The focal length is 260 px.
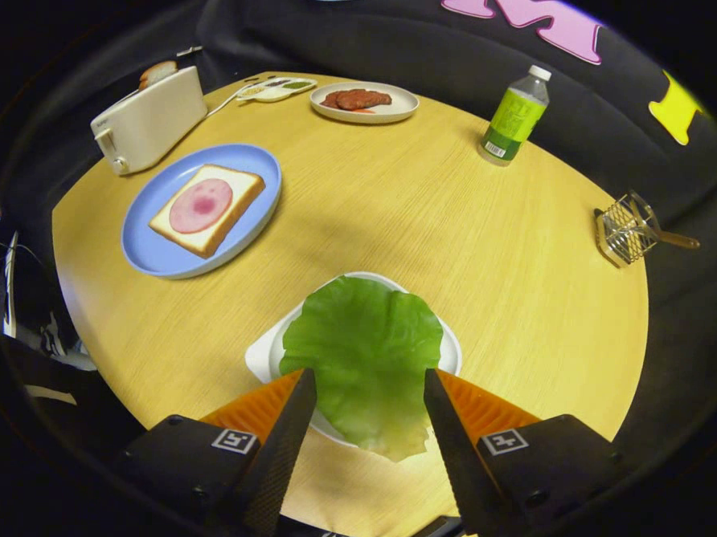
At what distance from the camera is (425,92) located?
0.50 metres

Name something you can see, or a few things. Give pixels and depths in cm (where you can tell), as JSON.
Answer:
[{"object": "leafy greens", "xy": [364, 358]}, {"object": "green bottle", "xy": [515, 119], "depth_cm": 26.2}, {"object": "slice", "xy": [157, 72]}, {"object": "desk", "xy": [435, 213], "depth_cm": 28.3}, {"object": "wire basket", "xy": [626, 232]}, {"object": "white tray", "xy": [258, 358], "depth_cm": 19.3}]

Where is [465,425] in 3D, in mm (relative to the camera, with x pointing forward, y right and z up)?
(80, 41, -72)

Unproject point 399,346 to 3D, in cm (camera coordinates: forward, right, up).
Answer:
(17.4, 2.8, -6.2)

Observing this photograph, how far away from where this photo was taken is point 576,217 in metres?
0.30

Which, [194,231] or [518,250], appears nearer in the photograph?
[194,231]

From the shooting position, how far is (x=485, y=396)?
102mm

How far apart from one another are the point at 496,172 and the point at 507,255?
172 millimetres

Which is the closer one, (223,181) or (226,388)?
(226,388)

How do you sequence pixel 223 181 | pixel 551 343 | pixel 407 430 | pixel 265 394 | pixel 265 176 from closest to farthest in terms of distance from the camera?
pixel 265 394, pixel 407 430, pixel 551 343, pixel 223 181, pixel 265 176

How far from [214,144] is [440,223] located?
0.39 metres

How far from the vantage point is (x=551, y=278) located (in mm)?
243

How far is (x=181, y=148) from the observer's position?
13.60 inches

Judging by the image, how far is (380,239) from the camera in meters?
0.26

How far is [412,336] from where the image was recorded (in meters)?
0.18

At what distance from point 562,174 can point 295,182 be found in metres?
0.47

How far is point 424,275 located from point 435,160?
215 mm

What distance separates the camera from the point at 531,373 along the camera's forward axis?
0.19m
